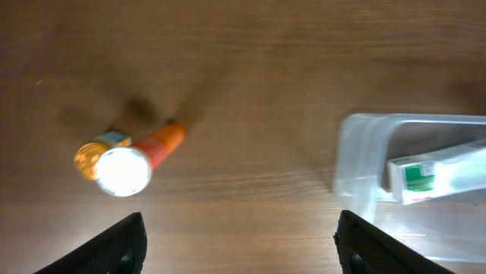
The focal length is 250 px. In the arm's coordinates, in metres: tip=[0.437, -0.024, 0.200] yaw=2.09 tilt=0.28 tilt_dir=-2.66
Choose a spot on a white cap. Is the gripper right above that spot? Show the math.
White cap: at (124, 170)
Spot straight below the gripper: (241, 135)
Offset right in the image ≈ -0.080 m
Offset up in the image ≈ -0.003 m
Image right, in the arm's axes = (cos(yaw), sin(yaw)) = (cos(2.09), sin(2.09)) = (-0.496, 0.868)
Image up, in the arm's axes = (-sin(yaw), cos(yaw)) = (-0.868, -0.496)
Move = offset right * image right + offset up * image up = -0.080 * (-0.496, 0.868) + (-0.003) * (-0.868, -0.496) = (0.042, -0.068) m
Target = tip + move = (0.437, -0.024) + (0.042, -0.068) = (0.479, -0.092) m
Distance to move = sqrt(0.042^2 + (-0.068)^2) = 0.080 m
Lined up (within 0.02 m)? 0.080 >= 0.02, so no
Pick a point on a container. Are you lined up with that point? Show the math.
Container: at (437, 225)
Spot straight below the gripper: (241, 135)
Offset right in the image ≈ 0.266 m
Offset up in the image ≈ -0.122 m
Image right, in the arm's axes = (cos(yaw), sin(yaw)) = (cos(2.09), sin(2.09)) = (-0.496, 0.868)
Image up, in the arm's axes = (-sin(yaw), cos(yaw)) = (-0.868, -0.496)
Move = offset right * image right + offset up * image up = 0.266 * (-0.496, 0.868) + (-0.122) * (-0.868, -0.496) = (-0.026, 0.291) m
Target = tip + move = (0.437, -0.024) + (-0.026, 0.291) = (0.411, 0.267) m
Distance to move = sqrt((-0.026)^2 + 0.291^2) = 0.292 m
Lined up (within 0.02 m)? 0.292 >= 0.02, so no
